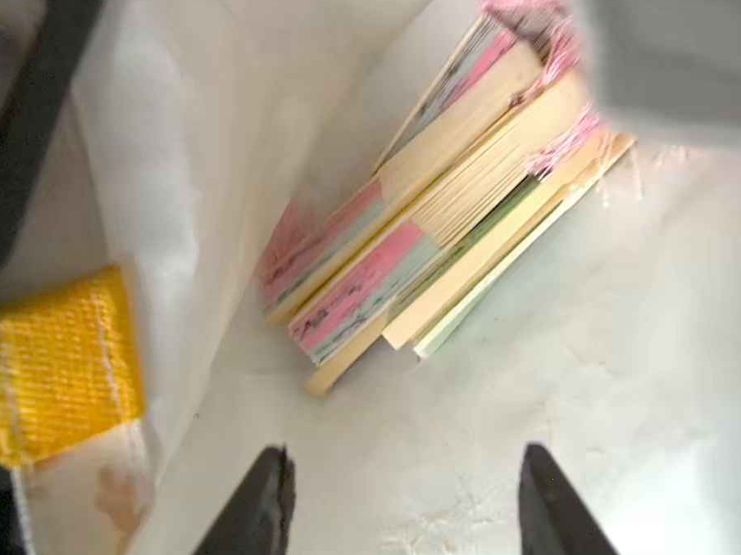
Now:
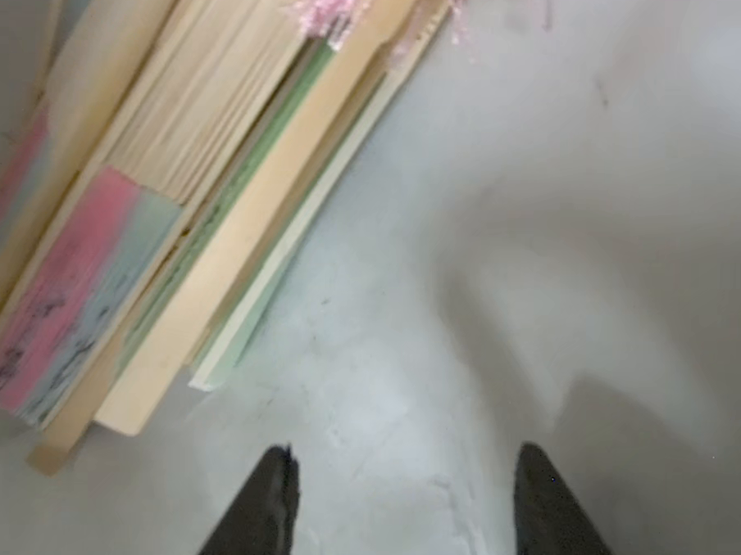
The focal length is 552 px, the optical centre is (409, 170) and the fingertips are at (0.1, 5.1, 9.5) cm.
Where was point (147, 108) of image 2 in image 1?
[443, 192]
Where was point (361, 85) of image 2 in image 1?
[550, 202]
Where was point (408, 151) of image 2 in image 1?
[562, 243]
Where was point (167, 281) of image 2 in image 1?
[417, 292]
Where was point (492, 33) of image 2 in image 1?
[616, 194]
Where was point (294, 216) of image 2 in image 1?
[487, 266]
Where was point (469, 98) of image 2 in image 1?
[598, 222]
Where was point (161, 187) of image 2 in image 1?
[433, 235]
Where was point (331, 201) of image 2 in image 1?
[516, 262]
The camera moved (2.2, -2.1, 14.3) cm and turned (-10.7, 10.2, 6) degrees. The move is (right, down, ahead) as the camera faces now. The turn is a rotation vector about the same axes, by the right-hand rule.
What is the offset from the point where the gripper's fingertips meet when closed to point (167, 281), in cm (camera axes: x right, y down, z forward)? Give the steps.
Same point in image 1: (417, 292)
Lens distortion: small
Corrected for the turn = (417, 292) rotated by (10.7, -10.2, -6) degrees = (326, 191)
Parallax in x = 326 - 167 = 159 px
Pixels from centre = 326 - 409 = -83 px
Depth = (focal length * move right - pixels from centre * move ahead) / parallax = (552 * 2.2 - (-83) * 14.3) / 159 = (1214.4 - (-1186.9)) / 159 = 2401.3 / 159 = 15.1 cm
Right of the camera ~ -6.6 cm
Down from the camera ~ 2.8 cm
Offset = (right, down, depth) - fingertips = (-6.6, 2.8, 15.1) - (0.1, 5.1, 9.5) = (-6.7, -2.3, 5.6) cm
Would the fingertips close on that exact spot? no
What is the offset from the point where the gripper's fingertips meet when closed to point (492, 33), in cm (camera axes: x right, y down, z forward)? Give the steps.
Same point in image 1: (616, 194)
Lens distortion: small, but non-square pixels can throw off triangulation
Depth by eye ~ 12.4 cm
Right of the camera ~ 1.9 cm
Down from the camera ~ -2.9 cm
Offset = (right, down, depth) - fingertips = (1.9, -2.9, 12.4) - (0.1, 5.1, 9.5) = (1.8, -8.0, 2.9) cm
Would the fingertips close on that exact spot? no
